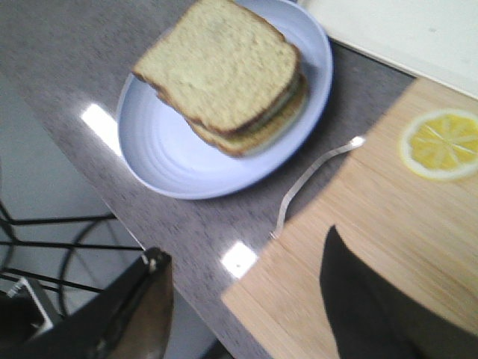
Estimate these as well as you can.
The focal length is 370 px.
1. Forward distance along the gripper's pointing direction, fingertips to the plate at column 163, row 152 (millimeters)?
Around 270 millimeters.
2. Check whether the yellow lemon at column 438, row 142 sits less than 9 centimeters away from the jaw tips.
No.
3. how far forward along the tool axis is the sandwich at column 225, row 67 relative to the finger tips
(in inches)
Around 9 inches.
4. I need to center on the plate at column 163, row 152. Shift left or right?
Left.
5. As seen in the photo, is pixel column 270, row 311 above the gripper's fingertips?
No.
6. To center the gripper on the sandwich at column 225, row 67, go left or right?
Left.
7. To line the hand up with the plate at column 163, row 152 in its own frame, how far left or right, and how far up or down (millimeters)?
Left by 82 millimeters, down by 47 millimeters.
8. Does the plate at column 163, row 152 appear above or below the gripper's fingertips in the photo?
Above.
